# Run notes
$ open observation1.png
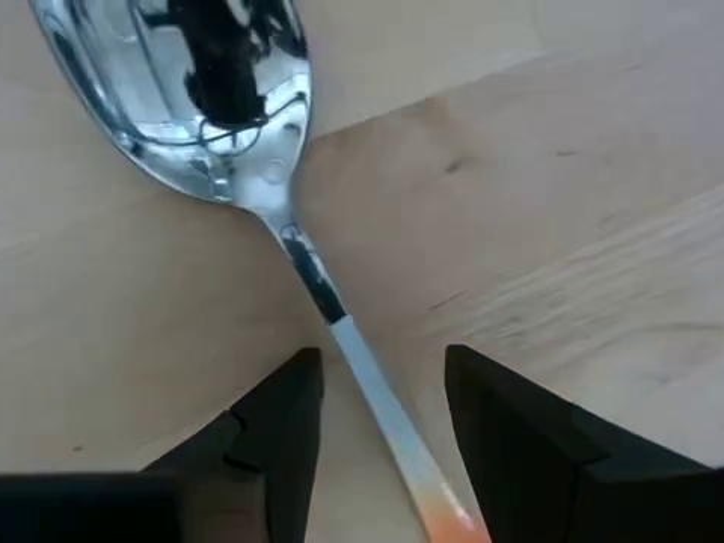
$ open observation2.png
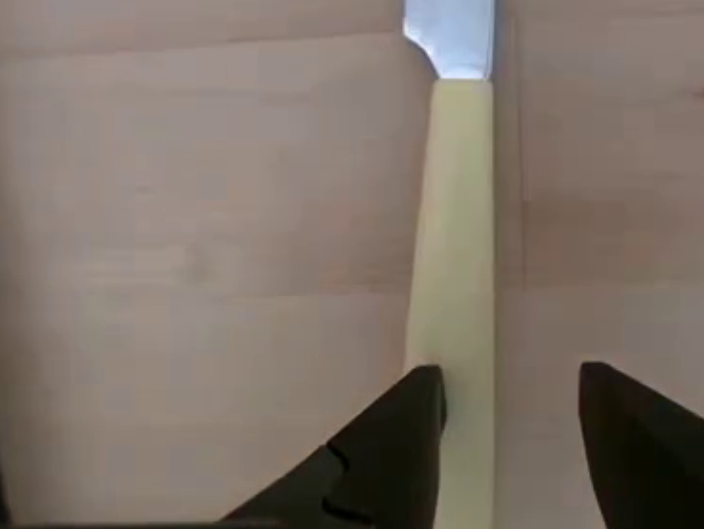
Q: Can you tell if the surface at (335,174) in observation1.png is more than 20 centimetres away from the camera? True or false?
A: false
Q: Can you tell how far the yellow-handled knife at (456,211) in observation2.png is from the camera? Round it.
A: 10 centimetres
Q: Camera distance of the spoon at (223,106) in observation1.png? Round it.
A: 10 centimetres
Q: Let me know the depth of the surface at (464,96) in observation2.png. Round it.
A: 10 centimetres
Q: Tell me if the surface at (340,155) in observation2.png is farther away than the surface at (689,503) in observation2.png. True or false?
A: true
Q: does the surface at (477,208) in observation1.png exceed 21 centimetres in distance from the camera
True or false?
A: false
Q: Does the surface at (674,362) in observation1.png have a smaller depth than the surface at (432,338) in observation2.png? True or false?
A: false
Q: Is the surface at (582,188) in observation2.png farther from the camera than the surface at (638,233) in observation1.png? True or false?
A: false
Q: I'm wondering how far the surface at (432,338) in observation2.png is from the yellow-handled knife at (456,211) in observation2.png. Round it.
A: 2 centimetres
